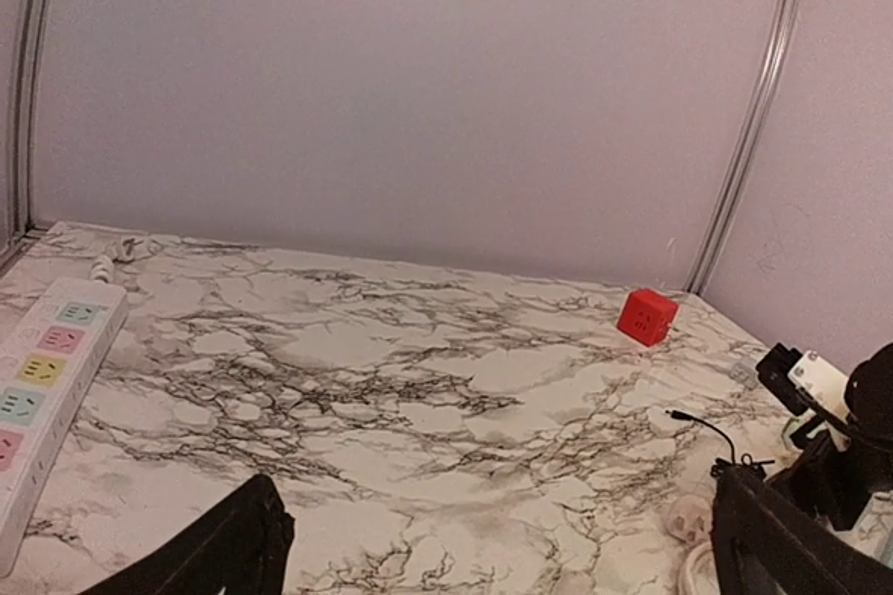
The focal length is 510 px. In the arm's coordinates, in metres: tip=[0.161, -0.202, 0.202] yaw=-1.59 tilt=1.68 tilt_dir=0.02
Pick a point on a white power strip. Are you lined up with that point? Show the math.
White power strip: at (52, 356)
Going straight down, the gripper lands: below the image
Error right in the image ≈ -0.292 m
Error up in the image ≈ 0.160 m
Image right, in the arm's axes = (cos(yaw), sin(yaw)) = (cos(-1.59), sin(-1.59)) = (-0.019, -1.000)
Image up, in the arm's axes = (-sin(yaw), cos(yaw)) = (1.000, -0.019)
Move = error right × image right + error up × image up = -0.292 × (-0.019, -1.000) + 0.160 × (1.000, -0.019) = (0.166, 0.289) m
Target = tip + move = (0.161, -0.202) + (0.166, 0.289) = (0.327, 0.087) m
Length of the move = √(0.166² + 0.289²) = 0.333 m
Lined up (within 0.02 m)? 0.333 ≥ 0.02, so no
